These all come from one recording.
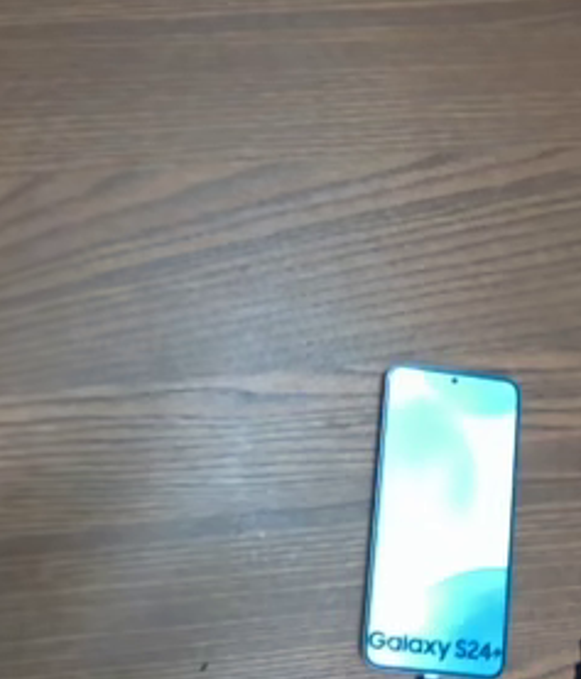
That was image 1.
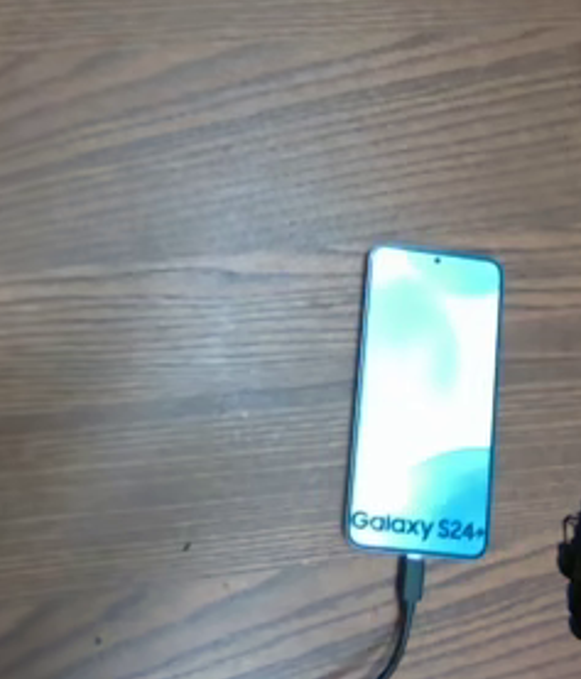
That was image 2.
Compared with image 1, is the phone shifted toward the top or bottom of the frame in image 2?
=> Top.
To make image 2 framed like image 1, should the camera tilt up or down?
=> Up.
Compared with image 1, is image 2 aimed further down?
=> Yes.
